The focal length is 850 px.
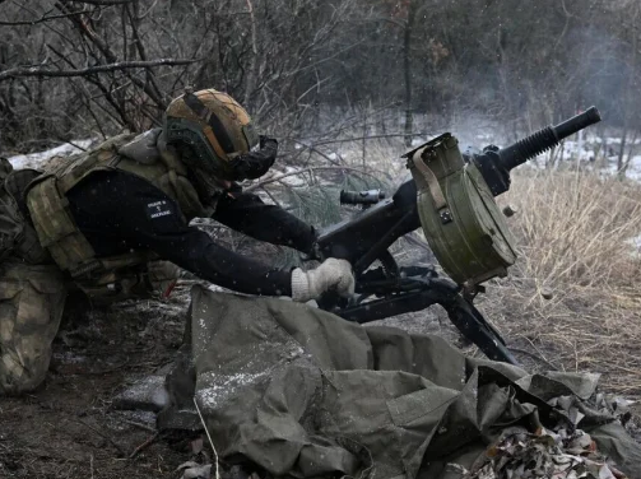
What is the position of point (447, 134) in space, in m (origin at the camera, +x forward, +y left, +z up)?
(3.49, -0.52, 0.43)

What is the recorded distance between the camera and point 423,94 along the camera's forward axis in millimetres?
13313

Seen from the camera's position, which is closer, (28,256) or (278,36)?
(28,256)

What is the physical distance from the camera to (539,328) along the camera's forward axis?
16.5 ft

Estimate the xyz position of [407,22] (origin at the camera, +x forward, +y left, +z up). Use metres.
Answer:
(12.80, -1.28, 3.22)

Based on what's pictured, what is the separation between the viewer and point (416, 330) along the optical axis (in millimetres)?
4877

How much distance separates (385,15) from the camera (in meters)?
12.2

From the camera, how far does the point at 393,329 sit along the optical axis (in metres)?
3.50

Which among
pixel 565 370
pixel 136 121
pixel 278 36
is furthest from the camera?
pixel 278 36

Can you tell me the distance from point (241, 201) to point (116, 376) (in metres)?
1.05

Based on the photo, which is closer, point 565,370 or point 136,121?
point 565,370

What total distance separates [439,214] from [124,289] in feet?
4.95

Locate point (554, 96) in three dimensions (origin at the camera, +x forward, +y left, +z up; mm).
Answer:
(11108, -3024, 1847)

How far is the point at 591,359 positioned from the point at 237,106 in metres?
2.31

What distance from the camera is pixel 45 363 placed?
3.88 m

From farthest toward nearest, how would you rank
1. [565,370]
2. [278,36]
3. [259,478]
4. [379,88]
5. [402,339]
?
1. [379,88]
2. [278,36]
3. [565,370]
4. [402,339]
5. [259,478]

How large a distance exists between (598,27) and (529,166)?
18.5ft

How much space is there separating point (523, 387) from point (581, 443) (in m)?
0.28

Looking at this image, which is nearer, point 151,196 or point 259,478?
point 259,478

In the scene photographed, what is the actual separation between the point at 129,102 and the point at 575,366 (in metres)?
3.67

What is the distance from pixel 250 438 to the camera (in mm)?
2827

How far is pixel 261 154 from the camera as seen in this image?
3.56 metres

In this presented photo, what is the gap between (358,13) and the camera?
31.0ft
